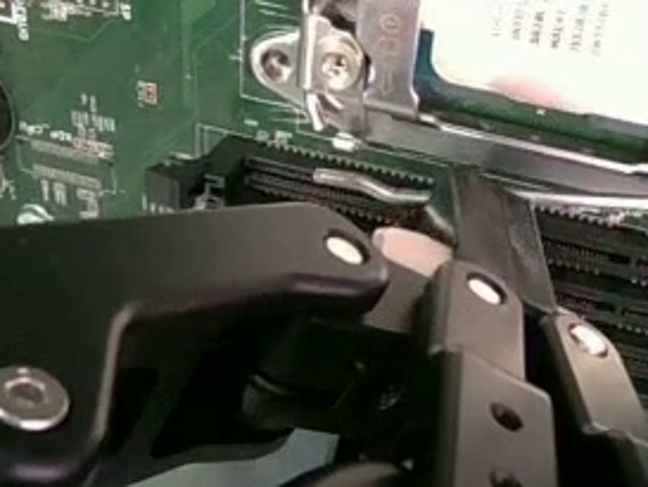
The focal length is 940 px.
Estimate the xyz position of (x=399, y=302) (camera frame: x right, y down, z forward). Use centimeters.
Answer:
(1.0, 0.8, 11.9)

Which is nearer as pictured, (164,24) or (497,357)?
(497,357)

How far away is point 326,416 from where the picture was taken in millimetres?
115

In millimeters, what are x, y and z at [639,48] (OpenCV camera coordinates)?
(47, -29, 137)

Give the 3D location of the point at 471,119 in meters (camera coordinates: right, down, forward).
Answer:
(0.024, -0.020, 0.154)

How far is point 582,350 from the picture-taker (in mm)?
123

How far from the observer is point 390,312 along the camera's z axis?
11.6cm

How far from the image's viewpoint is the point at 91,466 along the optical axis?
7.4cm

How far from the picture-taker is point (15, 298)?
85 mm

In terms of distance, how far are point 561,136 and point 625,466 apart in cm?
6.8

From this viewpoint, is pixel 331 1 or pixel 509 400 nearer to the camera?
pixel 509 400

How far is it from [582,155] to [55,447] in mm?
102

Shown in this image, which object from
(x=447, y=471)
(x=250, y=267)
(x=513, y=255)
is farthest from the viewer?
(x=513, y=255)

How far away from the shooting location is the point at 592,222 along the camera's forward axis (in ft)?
0.53

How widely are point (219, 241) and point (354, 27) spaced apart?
62 millimetres

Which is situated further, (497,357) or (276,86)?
(276,86)

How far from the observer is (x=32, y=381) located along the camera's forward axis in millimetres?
77

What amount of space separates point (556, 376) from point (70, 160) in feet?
0.38

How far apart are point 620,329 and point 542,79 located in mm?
52

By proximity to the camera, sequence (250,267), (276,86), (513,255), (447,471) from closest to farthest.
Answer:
(447,471), (250,267), (513,255), (276,86)

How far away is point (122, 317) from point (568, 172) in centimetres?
9.3

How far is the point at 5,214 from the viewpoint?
20.8 centimetres

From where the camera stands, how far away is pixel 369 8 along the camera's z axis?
0.15m
